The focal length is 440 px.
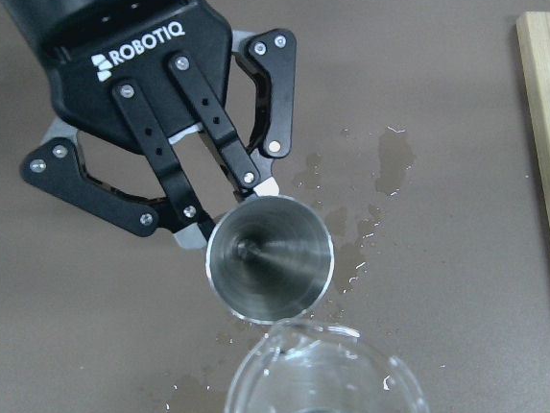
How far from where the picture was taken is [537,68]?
1.299 ft

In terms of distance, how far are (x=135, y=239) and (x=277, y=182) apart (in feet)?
0.408

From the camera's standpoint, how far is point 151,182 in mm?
366

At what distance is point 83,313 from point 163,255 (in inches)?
2.89

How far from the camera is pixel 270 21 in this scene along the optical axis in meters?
0.401

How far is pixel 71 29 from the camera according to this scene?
17.4cm

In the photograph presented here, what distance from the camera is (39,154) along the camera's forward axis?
189 millimetres

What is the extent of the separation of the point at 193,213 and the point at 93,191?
0.045 meters

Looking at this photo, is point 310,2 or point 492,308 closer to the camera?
point 492,308

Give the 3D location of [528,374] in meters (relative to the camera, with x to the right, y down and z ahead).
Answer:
(0.208, 0.138, 0.364)

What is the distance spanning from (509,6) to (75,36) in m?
0.414

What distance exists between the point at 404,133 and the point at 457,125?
1.98 inches

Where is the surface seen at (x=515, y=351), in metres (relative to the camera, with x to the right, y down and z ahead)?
(0.199, 0.120, 0.367)

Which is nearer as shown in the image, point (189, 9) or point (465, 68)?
point (189, 9)

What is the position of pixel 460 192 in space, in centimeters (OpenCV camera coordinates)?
(16.2, -1.2, 38.7)

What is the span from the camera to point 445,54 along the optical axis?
0.410 metres

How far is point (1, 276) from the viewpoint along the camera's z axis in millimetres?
344

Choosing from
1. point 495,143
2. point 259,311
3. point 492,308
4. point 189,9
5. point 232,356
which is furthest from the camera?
point 495,143

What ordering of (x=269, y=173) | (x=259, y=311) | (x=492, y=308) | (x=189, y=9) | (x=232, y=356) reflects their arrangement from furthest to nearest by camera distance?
1. (x=492, y=308)
2. (x=232, y=356)
3. (x=269, y=173)
4. (x=189, y=9)
5. (x=259, y=311)

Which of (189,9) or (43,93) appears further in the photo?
(43,93)

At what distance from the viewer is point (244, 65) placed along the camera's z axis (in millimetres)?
226

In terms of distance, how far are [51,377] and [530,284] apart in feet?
1.286

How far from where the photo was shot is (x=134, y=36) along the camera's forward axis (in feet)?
0.636
